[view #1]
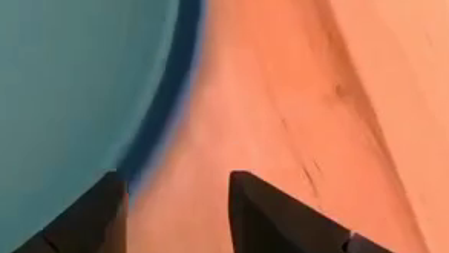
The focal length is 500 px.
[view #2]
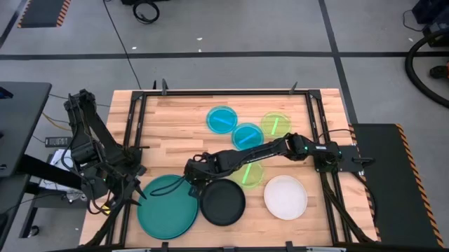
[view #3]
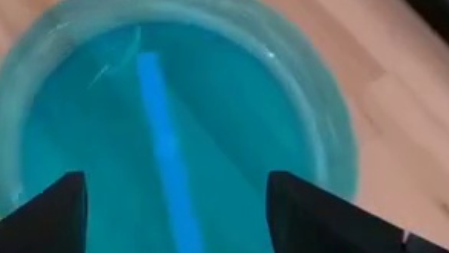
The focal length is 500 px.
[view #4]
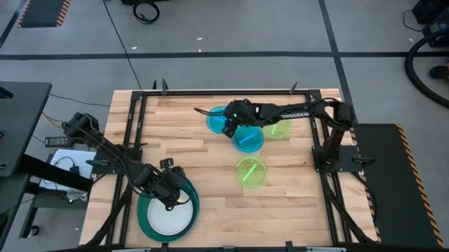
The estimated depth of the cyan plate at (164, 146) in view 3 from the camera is 22 cm.
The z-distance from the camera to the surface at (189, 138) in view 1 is 20 cm.
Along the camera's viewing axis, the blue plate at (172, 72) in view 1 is 19 cm out.
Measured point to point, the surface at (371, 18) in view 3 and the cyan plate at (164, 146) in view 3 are 13 cm apart.
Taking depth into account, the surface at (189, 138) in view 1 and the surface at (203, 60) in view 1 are 3 cm apart.
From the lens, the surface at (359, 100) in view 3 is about 25 cm away.
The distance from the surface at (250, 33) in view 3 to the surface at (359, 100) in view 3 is 6 cm.
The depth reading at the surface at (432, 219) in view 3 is 24 cm.
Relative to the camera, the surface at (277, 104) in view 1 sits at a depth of 20 cm.
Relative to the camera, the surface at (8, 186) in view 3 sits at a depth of 20 cm.
